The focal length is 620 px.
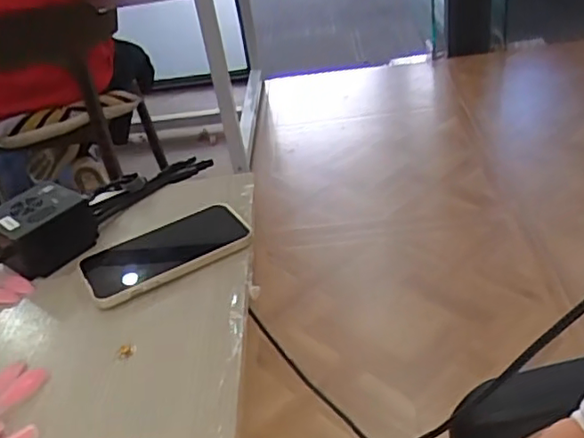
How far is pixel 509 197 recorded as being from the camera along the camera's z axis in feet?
6.095

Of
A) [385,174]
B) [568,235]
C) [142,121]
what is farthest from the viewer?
[142,121]

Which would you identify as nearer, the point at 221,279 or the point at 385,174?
the point at 221,279

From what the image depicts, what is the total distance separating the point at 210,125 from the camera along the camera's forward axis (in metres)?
2.409

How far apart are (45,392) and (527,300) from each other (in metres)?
1.245

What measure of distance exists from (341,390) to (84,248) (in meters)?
0.892

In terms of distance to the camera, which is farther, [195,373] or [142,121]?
[142,121]

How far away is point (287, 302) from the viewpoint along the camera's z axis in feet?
5.202

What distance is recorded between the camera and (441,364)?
134.7 cm

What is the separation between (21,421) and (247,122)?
2.131 meters

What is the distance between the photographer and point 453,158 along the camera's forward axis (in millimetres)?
2120

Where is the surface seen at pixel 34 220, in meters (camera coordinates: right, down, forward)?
(-0.223, 0.001, 0.533)

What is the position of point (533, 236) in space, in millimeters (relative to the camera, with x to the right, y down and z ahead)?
(658, 47, 1695)

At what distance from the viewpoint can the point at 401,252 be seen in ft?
5.522

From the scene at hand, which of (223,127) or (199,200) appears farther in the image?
(223,127)

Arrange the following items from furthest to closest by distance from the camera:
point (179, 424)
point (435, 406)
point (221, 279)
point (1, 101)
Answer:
point (1, 101)
point (435, 406)
point (221, 279)
point (179, 424)

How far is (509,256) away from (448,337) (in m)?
0.350

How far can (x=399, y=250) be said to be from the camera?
1.691 meters

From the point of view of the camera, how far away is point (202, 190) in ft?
2.019

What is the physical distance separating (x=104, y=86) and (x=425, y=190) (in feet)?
3.288

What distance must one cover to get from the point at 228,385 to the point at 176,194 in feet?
0.814

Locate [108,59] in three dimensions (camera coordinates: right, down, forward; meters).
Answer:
(-0.500, -0.434, 1.680)

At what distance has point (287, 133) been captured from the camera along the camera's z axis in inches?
96.27
